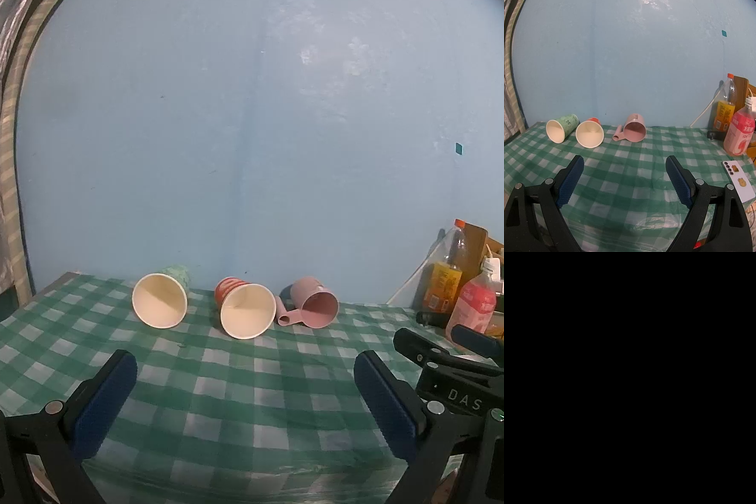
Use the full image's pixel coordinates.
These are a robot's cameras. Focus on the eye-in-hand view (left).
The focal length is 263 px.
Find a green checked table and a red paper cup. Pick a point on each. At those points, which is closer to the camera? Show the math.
Green checked table: pixel (229, 395), depth ≈ 27.9 cm
Red paper cup: pixel (247, 308), depth ≈ 42.9 cm
Comparison: 27.9 < 42.9
Answer: green checked table
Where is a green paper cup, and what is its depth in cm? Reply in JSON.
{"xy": [160, 299], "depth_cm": 41.5}
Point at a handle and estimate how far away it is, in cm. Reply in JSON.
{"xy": [284, 312], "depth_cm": 46.2}
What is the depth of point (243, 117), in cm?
44.2
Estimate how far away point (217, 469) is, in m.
0.185
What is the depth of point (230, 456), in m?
0.202
